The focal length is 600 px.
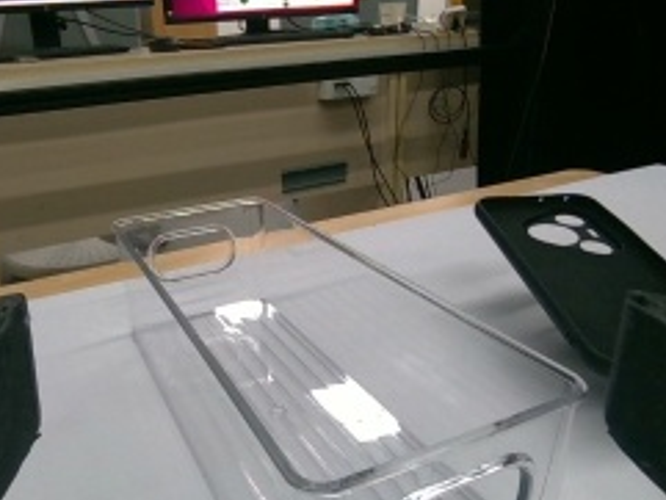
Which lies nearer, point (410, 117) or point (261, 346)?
point (261, 346)

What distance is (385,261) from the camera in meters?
0.48

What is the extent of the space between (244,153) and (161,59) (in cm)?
33.2

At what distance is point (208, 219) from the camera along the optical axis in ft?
1.23

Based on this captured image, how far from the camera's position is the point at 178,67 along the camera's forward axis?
1.43 m

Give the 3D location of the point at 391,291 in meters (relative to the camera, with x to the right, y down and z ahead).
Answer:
(0.025, 0.019, 0.272)

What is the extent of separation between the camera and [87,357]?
340mm

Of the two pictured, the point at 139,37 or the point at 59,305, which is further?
the point at 139,37

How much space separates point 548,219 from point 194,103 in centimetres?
125.4

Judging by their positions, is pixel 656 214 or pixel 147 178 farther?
pixel 147 178

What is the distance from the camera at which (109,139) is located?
1417 mm

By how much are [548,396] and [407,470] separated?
0.07m

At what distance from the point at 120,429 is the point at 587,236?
0.30 m

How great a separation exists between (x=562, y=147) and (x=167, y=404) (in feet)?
5.15

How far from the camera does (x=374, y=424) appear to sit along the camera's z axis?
0.28m

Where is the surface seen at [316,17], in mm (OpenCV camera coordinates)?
(-62, -753, 1992)

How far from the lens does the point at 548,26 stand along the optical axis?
1522 millimetres

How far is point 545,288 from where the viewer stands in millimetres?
326

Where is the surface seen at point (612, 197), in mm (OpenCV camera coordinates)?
(274, -51, 639)

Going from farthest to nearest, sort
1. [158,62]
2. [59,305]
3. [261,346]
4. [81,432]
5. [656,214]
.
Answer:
1. [158,62]
2. [656,214]
3. [59,305]
4. [261,346]
5. [81,432]

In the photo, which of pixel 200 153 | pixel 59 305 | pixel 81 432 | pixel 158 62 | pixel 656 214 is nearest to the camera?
pixel 81 432

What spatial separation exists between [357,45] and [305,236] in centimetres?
147.5

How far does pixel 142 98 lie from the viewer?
1.11 m
